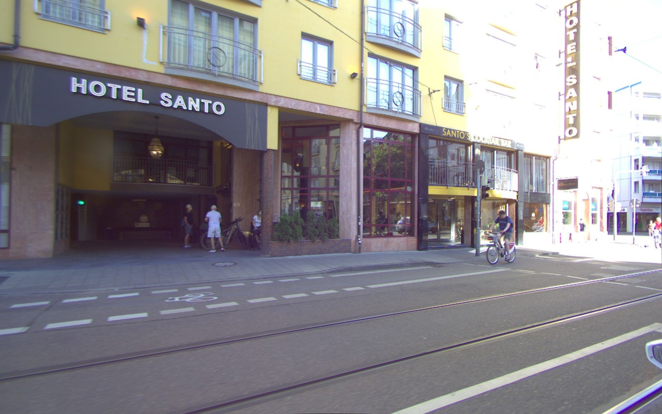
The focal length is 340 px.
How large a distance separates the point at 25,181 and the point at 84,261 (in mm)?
3622

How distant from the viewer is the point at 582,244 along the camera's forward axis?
18169 millimetres

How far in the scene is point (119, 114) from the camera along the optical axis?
1344 cm

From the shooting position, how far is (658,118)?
1765 inches

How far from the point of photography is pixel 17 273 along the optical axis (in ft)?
25.7

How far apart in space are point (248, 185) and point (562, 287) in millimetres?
11752

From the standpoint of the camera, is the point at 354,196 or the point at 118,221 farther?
the point at 118,221

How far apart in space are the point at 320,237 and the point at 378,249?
99.3 inches

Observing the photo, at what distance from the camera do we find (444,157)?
52.1 feet

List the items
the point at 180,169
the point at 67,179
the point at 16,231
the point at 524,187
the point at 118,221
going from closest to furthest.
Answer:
the point at 16,231, the point at 67,179, the point at 180,169, the point at 524,187, the point at 118,221

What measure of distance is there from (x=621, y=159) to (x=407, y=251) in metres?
47.5

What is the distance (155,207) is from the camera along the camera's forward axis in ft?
92.7

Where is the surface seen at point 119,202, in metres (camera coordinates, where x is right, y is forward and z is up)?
(-17.01, 26.95, 0.53)

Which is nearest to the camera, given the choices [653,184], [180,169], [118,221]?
[180,169]

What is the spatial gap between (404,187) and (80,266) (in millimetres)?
11694

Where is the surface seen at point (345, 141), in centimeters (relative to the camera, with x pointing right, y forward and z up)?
(45, 1307, 251)

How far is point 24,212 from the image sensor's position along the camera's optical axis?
412 inches

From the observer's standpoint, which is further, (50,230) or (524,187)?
(524,187)

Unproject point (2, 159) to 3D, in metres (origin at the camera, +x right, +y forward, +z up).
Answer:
(-9.93, 10.18, 1.45)

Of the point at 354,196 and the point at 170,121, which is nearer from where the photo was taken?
the point at 354,196

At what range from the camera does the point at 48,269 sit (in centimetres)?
833

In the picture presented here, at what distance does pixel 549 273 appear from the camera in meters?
8.98

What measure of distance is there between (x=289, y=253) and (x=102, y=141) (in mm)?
10103
